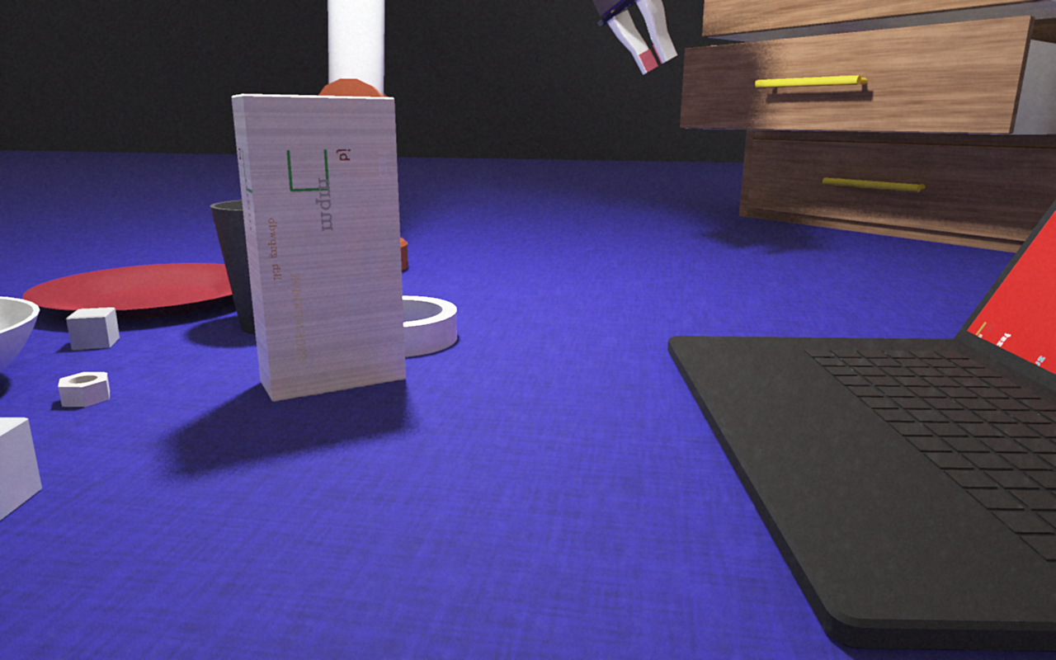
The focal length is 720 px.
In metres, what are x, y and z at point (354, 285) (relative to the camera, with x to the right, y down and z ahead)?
(-0.112, -0.028, 0.464)

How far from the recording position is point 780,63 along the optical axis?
40.61 inches

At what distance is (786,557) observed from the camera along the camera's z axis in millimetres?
292

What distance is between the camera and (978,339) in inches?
21.16

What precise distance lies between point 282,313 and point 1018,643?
0.39 meters

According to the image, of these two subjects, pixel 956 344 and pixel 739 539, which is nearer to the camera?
pixel 739 539

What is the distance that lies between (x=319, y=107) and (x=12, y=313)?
0.919 ft

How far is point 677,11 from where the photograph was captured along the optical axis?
304.7 cm

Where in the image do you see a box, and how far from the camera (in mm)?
(322, 240), 447 mm

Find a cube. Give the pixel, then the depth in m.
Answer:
(92, 328), 0.553 m

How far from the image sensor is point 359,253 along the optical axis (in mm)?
460

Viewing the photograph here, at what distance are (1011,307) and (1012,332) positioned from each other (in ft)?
0.08

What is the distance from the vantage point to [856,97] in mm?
949

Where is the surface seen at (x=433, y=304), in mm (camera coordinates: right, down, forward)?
(-80, -21, 611)

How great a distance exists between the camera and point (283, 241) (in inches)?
17.14

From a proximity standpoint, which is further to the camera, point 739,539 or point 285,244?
point 285,244

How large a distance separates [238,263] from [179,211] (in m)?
0.93

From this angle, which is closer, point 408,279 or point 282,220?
point 282,220

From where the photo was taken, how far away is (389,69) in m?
3.30
